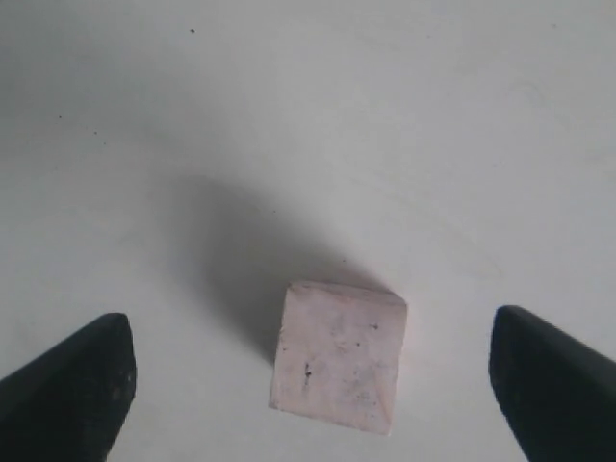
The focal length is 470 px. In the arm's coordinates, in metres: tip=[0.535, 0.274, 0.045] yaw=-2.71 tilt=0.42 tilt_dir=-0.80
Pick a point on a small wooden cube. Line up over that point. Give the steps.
Small wooden cube: at (341, 339)
Where the gripper would land: (324, 320)
Error right in the image ≈ 0.006 m
Error up in the image ≈ -0.006 m
Image right, in the arm's axes = (cos(yaw), sin(yaw)) = (cos(-2.71), sin(-2.71)) = (-0.908, -0.418)
Image up, in the arm's axes = (-sin(yaw), cos(yaw)) = (0.418, -0.908)
Move = error right · image right + error up · image up = 0.006 · (-0.908, -0.418) + (-0.006) · (0.418, -0.908) = (-0.008, 0.003) m
Target = tip + move = (0.535, 0.274) + (-0.008, 0.003) = (0.527, 0.277) m
Distance to move = √((-0.008)² + 0.003²) = 0.009 m
Lined up to begin with (within 0.02 m)? 0.009 < 0.02, so yes
